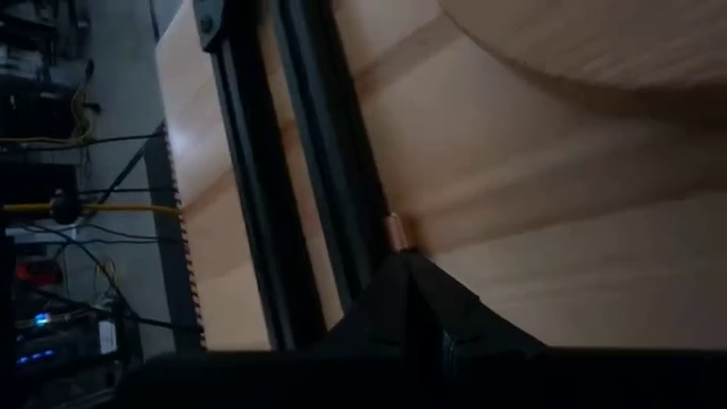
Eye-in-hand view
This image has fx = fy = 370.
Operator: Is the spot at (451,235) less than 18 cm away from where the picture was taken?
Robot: Yes.
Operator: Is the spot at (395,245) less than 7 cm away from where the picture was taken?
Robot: No.
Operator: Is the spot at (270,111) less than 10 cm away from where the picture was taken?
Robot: No.
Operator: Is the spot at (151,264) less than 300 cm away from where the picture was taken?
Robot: Yes.
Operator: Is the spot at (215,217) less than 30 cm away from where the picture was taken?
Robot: Yes.
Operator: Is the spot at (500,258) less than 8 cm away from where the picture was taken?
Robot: No.
